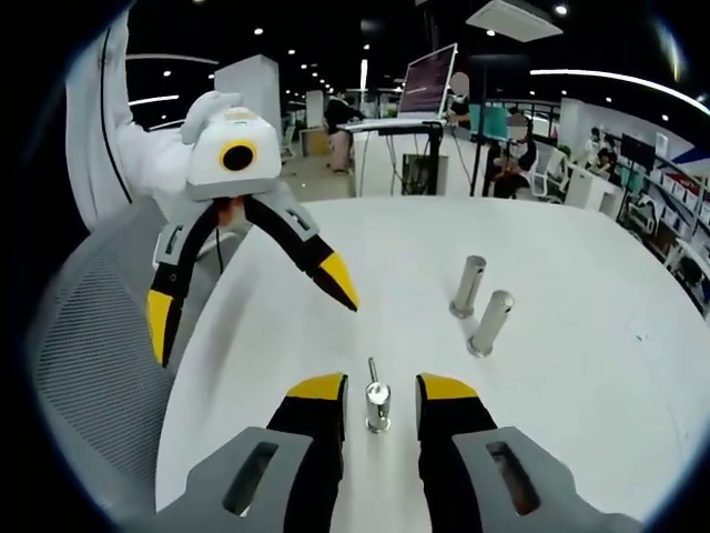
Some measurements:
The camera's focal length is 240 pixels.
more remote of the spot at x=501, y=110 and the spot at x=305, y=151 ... The spot at x=305, y=151
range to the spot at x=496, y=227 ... 40 centimeters
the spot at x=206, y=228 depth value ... 16 centimeters
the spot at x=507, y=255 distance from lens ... 32 centimeters
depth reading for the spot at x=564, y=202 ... 232 centimeters
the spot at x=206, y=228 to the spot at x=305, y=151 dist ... 521 centimeters
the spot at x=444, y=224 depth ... 40 centimeters
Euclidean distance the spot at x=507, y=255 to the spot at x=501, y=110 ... 163 centimeters
